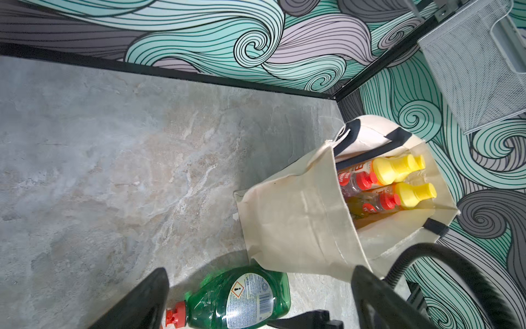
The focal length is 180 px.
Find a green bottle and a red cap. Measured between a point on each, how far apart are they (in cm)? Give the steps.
Green bottle: at (245, 297), depth ≈ 30.8 cm
Red cap: at (389, 200), depth ≈ 34.5 cm
Difference across the image ≈ 30.5 cm
Depth difference = 34.5 - 30.8 = 3.7 cm
Distance = √(difference across the image² + depth difference²) = √(30.5² + 3.7²) = 30.7 cm
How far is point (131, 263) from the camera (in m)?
0.280
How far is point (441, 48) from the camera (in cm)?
49.6
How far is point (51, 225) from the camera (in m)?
0.250
